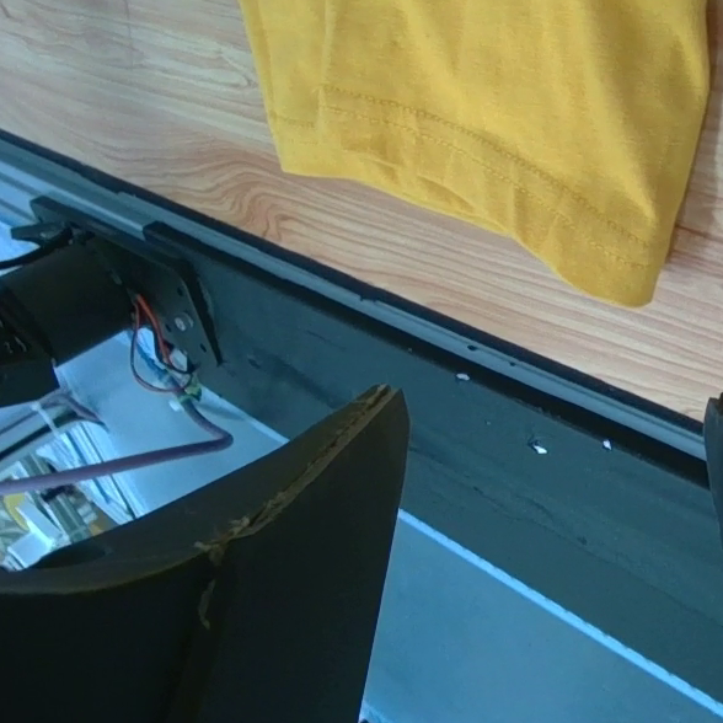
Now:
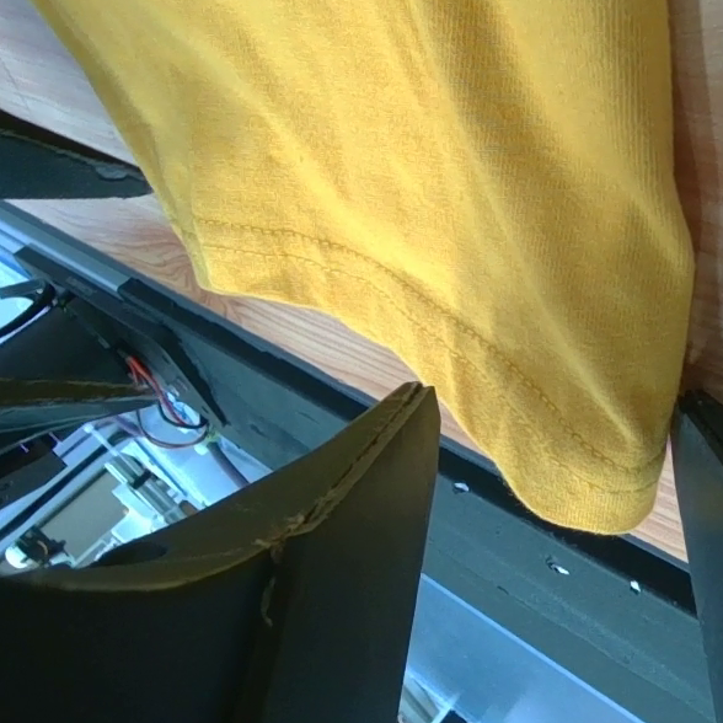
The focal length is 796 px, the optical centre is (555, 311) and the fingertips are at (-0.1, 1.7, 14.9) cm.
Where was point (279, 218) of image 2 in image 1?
[389, 91]
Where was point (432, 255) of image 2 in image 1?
[514, 108]
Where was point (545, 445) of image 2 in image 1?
[586, 234]
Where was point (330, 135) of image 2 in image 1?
[456, 17]
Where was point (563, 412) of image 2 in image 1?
[602, 209]
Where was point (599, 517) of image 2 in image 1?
[618, 287]
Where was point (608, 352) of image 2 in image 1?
[646, 146]
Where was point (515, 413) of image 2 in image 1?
[563, 219]
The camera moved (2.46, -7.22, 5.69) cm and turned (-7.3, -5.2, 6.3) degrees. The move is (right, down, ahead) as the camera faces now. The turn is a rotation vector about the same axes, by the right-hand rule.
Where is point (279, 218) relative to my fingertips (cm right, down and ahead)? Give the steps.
Same point in image 1: (389, 91)
Lens distortion: small
With the camera's turn undone = (389, 91) rotated by (7.3, 5.2, -6.3) degrees = (428, -1)
Shift in y = -1 − 218 = -219 px
Pixels from centre = -1 − 311 = -312 px
Depth = (focal length × move down − pixels from centre × move ahead) / shift = (796 × (-7.22) − (-312) × 5.69) / (-219) = (-5747.12 − (-1775.28)) / (-219) = -3971.84 / (-219) = 18.1 cm
Right of the camera = (x − centre x) × depth / focal length = (279 − 555) × 18.1 / 796 = -6.3 cm
Down from the camera = (y − centre y) × depth / focal length = (218 − 311) × 18.1 / 796 = -2.1 cm
From the fingertips = (right, down, depth) − fingertips = (-6.3, -2.1, 18.1) − (-0.1, 1.7, 14.9) = (-6.2, -3.8, 3.2) cm
If I closed now, would that point be between the fingertips? no
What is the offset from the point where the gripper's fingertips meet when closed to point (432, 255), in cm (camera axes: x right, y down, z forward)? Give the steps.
Same point in image 1: (514, 108)
Lens distortion: small
With the camera's turn undone = (514, 108) rotated by (7.3, 5.2, -6.3) degrees = (557, -2)
Shift in y = -2 − 255 = -257 px
Pixels from centre = -2 − 311 = -313 px
Depth = (focal length × move down − pixels from centre × move ahead) / shift = (796 × (-7.22) − (-313) × 5.69) / (-257) = (-5747.12 − (-1780.97)) / (-257) = -3966.15 / (-257) = 15.4 cm
Right of the camera = (x − centre x) × depth / focal length = (432 − 555) × 15.4 / 796 = -2.4 cm
Down from the camera = (y − centre y) × depth / focal length = (255 − 311) × 15.4 / 796 = -1.1 cm
From the fingertips = (right, down, depth) − fingertips = (-2.4, -1.1, 15.4) − (-0.1, 1.7, 14.9) = (-2.3, -2.8, 0.5) cm
If I closed now, would that point be between the fingertips? no
